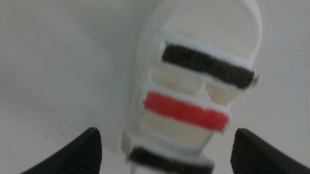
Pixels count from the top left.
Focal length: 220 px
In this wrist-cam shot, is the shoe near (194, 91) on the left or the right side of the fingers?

The lateral correction needed for the shoe near (194, 91) is to the right.

